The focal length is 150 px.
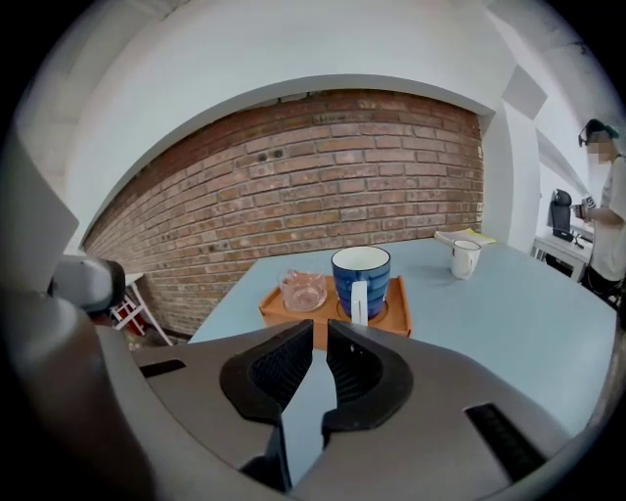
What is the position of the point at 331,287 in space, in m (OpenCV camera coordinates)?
(0.023, 0.071, 0.272)

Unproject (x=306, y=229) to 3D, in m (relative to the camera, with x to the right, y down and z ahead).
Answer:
(-0.055, -0.089, 0.637)

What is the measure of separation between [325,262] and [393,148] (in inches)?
21.90

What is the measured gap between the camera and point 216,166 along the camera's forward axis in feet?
1.777

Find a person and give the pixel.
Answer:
(605,200)

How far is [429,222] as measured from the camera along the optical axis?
0.603 m

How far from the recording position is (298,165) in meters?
0.546

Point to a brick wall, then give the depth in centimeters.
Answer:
(323, 165), 54.3 centimeters

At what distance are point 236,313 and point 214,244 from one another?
50.7 centimetres

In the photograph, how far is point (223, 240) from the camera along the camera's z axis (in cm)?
66.5

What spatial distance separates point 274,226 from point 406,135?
2.309 ft

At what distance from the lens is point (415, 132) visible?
468 millimetres

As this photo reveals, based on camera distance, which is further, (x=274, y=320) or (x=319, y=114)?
(x=319, y=114)

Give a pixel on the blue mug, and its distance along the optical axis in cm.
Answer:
(362, 281), 15.9 cm

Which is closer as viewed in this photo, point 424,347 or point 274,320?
point 424,347

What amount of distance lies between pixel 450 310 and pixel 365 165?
0.565 meters

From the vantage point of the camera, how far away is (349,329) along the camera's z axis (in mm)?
89

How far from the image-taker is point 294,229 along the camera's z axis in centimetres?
63.9

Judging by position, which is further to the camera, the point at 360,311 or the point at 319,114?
the point at 319,114

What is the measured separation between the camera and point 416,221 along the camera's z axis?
606 millimetres
